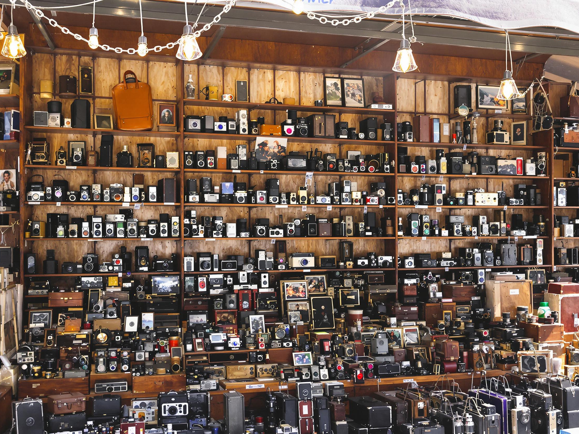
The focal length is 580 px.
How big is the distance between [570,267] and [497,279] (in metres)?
1.50

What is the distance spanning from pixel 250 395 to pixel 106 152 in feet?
9.75

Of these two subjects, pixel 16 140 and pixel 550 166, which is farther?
pixel 550 166

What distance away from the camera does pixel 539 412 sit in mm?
4841

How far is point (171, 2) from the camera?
5.08 meters

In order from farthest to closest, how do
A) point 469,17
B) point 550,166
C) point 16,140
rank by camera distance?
point 550,166 → point 16,140 → point 469,17

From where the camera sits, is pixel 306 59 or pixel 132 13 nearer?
pixel 132 13

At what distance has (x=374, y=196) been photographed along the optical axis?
22.9ft

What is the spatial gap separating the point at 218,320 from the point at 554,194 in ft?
15.4

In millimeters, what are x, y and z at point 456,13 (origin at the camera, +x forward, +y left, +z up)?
(3253, -945, 1153)

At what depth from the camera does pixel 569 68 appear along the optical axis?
7.71 meters

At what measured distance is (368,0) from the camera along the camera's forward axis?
329 cm

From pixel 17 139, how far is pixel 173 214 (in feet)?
5.85

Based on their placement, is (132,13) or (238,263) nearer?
(132,13)

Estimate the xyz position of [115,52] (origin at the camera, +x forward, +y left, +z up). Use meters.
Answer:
(6.17, 1.84, 1.74)

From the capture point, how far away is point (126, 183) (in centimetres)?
660

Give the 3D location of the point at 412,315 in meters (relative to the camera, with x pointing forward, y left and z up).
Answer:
(6.66, -1.42, -1.14)

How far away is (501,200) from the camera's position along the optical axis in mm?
7405

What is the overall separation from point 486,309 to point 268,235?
2.74 m

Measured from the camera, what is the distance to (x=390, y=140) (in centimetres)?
701

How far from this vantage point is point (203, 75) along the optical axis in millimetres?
6782

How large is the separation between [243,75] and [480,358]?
13.6 feet

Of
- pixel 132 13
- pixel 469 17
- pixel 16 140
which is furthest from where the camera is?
pixel 16 140
